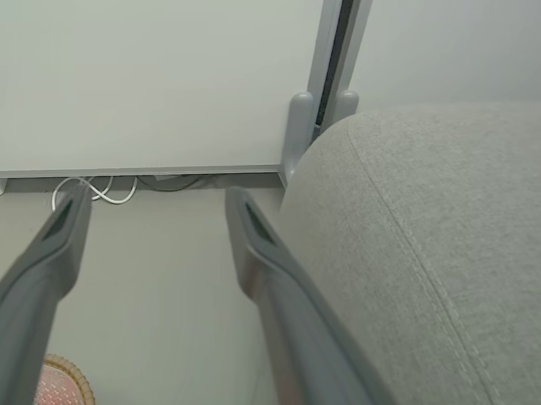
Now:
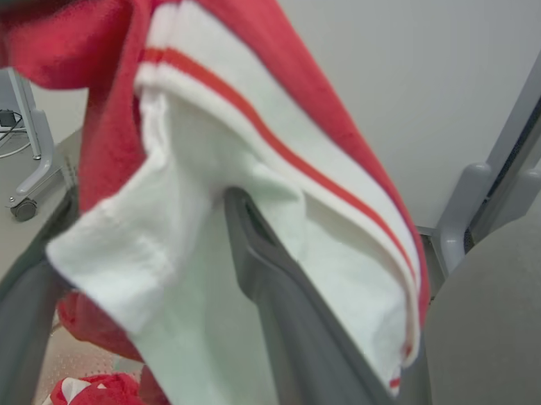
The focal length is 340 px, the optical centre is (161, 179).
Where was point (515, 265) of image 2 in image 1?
[320, 173]
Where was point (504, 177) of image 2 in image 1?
[326, 103]
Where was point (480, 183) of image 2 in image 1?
[307, 112]
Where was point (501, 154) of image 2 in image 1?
[317, 81]
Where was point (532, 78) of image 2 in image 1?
[327, 0]
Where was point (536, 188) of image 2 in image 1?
[353, 106]
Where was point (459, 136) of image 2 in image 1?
[279, 69]
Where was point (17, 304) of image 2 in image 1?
on the gripper
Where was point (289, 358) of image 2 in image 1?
on the gripper
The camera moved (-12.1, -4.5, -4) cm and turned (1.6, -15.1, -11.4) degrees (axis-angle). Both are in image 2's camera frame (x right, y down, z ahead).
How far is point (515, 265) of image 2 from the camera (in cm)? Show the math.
In image 1: (320, 173)
Lens distortion: too large to triangulate
Depth by eye ~ 32.6 cm
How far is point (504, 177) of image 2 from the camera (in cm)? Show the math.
In image 1: (326, 103)
Lens distortion: too large to triangulate
Depth by eye ~ 57.0 cm
